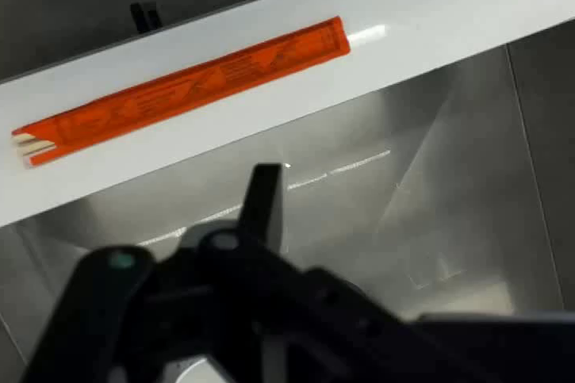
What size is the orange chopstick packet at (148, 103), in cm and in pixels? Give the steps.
True span ≈ 22.2 cm
Edge pixels: (18, 150), (345, 33)
Span in pixels = √((345 − 18)² + (150 − 33)²) = 347 px
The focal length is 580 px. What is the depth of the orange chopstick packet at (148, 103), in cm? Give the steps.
Depth = focal length × true span ÷ span in pixels = 580 × 22.2 ÷ 347 = 37.1 cm
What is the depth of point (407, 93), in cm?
60.5
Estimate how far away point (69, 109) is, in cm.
36.6
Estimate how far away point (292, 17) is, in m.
0.388
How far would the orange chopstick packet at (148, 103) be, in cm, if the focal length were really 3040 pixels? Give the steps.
Depth = focal length × true span ÷ span in pixels = 3040 × 22.2 ÷ 347 = 194.5 cm
